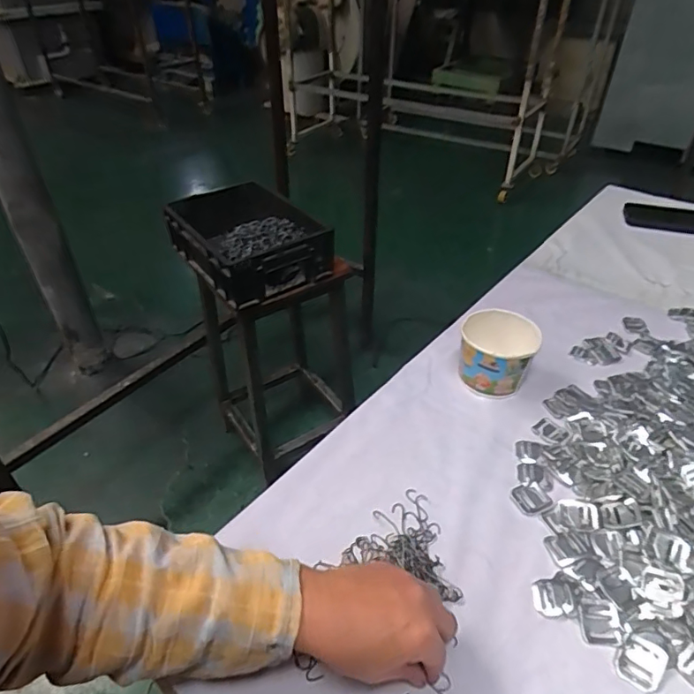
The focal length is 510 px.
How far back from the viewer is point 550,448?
0.56 meters

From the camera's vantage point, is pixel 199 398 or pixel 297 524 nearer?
pixel 297 524

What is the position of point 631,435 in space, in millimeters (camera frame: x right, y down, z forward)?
(303, 95, 544)

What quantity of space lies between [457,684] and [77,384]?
1.74 m

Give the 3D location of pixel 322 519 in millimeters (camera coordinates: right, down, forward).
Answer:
(-23, 167, 493)

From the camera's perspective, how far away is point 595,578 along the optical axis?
447 millimetres

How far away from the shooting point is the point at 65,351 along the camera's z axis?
173.2 cm

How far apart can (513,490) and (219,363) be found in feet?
4.38

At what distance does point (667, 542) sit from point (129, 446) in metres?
1.41

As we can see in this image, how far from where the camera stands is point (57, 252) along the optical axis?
4.979 feet

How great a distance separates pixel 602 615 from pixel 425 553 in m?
0.15

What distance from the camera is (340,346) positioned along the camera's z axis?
186.8 cm

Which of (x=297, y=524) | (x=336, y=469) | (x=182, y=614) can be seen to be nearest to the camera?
(x=182, y=614)

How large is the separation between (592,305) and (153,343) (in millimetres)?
1568

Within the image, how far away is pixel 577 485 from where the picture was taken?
521 mm

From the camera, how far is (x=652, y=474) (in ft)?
1.66

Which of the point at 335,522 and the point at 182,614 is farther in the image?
the point at 335,522

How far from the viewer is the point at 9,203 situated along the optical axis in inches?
53.79

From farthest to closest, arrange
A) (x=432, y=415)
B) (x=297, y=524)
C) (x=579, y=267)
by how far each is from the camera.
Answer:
(x=579, y=267), (x=432, y=415), (x=297, y=524)

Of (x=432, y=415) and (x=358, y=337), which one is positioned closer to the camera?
(x=432, y=415)

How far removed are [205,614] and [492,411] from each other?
1.308ft

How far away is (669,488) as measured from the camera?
1.602 ft

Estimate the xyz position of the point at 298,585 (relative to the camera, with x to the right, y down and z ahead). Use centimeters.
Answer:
(-3.2, 15.9, 34.0)
